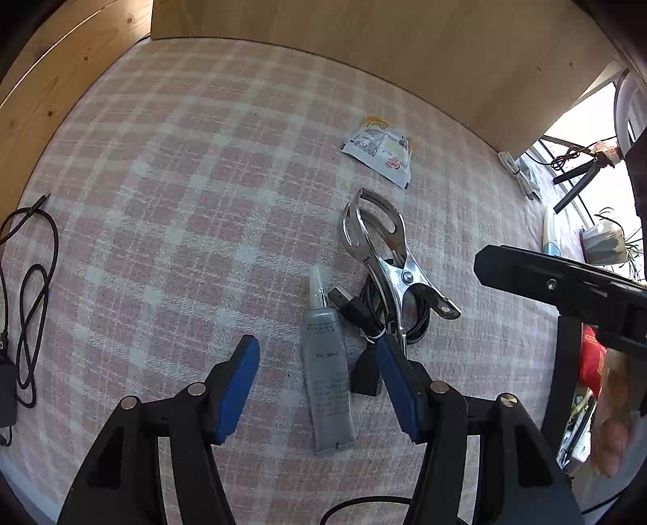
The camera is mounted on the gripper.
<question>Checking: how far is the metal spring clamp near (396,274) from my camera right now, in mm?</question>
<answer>137</answer>
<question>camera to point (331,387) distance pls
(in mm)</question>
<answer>130</answer>
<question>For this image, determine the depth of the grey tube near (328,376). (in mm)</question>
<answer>130</answer>
